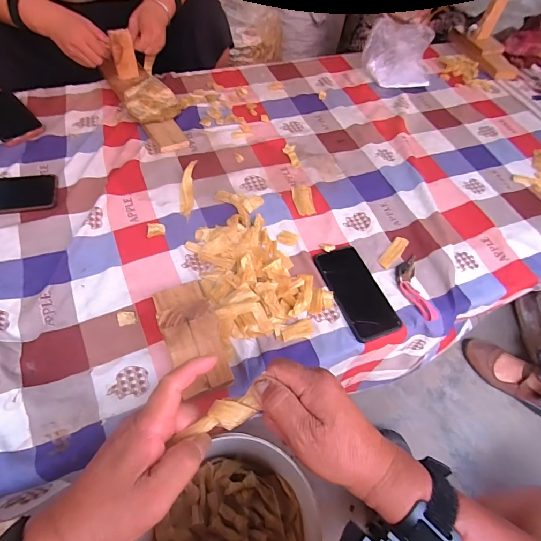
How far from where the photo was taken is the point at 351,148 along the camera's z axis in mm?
765

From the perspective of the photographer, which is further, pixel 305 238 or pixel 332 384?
pixel 305 238

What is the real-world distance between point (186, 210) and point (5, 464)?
0.424 m

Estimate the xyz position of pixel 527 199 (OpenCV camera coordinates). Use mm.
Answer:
(509, -140, 710)

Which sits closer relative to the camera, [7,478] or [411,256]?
[7,478]

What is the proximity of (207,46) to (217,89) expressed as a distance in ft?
0.648

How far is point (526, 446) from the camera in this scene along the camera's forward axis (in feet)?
2.705

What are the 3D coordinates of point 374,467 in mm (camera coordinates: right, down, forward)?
(78, 148, 270)

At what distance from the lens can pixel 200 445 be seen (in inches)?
11.21

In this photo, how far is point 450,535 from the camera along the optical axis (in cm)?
25.2

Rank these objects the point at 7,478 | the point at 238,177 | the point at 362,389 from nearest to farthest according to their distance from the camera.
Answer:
the point at 7,478
the point at 238,177
the point at 362,389

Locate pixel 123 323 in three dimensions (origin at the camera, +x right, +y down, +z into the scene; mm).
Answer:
(-209, 76, 511)

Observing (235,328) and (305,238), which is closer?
(235,328)

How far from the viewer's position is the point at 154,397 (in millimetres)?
285

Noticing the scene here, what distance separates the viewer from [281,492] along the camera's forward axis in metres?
0.603

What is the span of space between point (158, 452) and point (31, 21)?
85.3 cm

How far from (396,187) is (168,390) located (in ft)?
1.935

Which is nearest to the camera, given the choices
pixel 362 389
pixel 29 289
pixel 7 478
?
pixel 7 478

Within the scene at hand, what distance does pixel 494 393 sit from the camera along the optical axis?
2.824ft

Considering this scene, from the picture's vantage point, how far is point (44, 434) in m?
0.427

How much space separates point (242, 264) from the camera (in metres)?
0.554

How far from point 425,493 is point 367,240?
17.11 inches

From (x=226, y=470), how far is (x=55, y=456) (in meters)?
0.289
